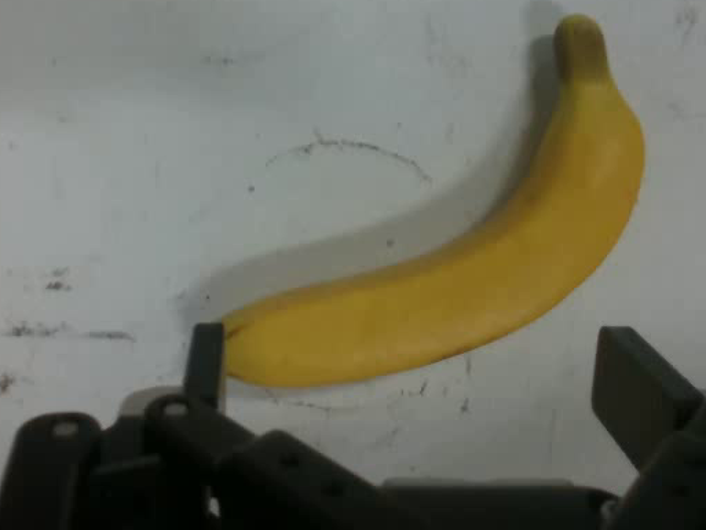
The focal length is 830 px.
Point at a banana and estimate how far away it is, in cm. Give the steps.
Pixel: (474, 276)
Opposite edges: (305, 386), (626, 103)
Size in pixels = sqrt((626 - 305)^2 + (386 - 103)^2) = 428 px
True size ≈ 16.0 cm
Depth = focal length * true size / size in pixels = 830 * 16.0 / 428 = 31.0 cm
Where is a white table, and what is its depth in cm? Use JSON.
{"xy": [101, 76], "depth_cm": 32.5}
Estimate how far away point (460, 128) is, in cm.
34.0
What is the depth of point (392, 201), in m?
0.339
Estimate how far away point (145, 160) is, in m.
0.328
